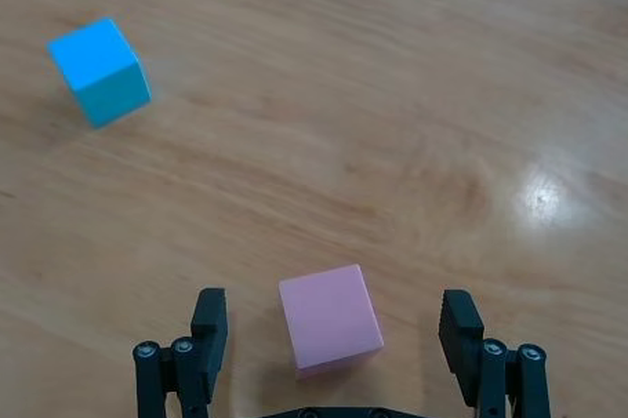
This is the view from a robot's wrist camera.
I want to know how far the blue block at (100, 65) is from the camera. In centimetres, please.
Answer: approximately 23.1 cm
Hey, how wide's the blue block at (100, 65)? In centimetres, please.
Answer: approximately 3.1 cm
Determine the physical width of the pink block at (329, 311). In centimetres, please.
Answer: approximately 3.0 cm
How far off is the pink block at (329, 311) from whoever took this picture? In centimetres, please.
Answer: approximately 18.6 cm
